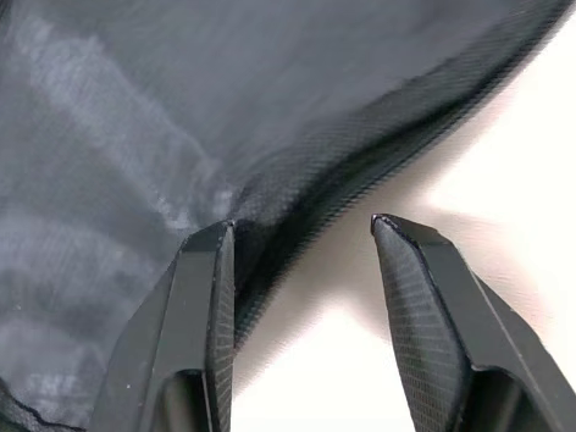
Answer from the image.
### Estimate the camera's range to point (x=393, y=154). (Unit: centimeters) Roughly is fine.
10 centimeters.

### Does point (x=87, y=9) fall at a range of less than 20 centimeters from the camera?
Yep.

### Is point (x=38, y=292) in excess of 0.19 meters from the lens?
Nope.

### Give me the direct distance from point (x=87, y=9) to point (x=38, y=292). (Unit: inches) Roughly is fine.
3 inches.

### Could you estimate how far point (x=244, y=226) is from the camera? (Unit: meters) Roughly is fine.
0.11 meters.

